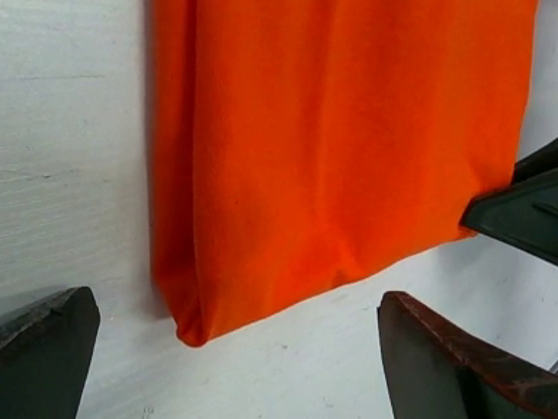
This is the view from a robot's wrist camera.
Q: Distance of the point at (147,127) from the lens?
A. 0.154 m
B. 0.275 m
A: A. 0.154 m
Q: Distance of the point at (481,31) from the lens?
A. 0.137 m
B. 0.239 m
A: B. 0.239 m
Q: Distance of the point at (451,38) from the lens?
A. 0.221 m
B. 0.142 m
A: A. 0.221 m
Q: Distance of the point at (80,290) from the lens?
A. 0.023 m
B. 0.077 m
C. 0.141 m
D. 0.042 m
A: C. 0.141 m
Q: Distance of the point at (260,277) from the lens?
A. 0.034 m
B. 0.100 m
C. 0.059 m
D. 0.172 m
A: D. 0.172 m
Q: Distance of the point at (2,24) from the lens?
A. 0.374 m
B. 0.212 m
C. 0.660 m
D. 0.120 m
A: D. 0.120 m
